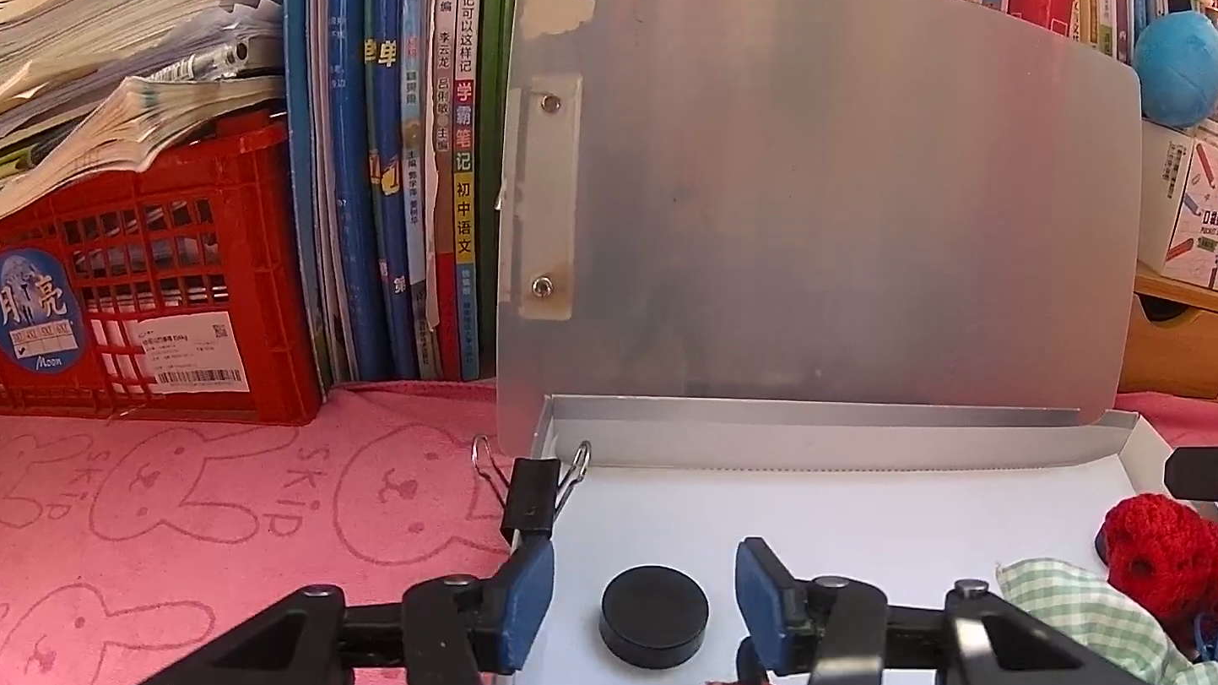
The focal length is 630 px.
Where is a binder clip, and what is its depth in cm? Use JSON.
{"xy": [532, 503], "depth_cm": 18.7}
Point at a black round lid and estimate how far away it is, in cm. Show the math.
Pixel: (654, 617)
Edge pixels: (600, 611), (707, 624)
Size in pixels = sqrt((707 - 600)**2 + (624 - 611)**2) = 108 px
True size ~ 3.1 cm
Depth = focal length * true size / size in pixels = 630 * 3.1 / 108 = 18.1 cm
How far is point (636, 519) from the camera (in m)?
0.23
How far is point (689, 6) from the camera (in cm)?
22.2
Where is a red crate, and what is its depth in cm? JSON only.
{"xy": [131, 313], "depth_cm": 22.7}
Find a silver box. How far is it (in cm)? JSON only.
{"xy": [825, 432], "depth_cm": 24.7}
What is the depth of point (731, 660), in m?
0.18
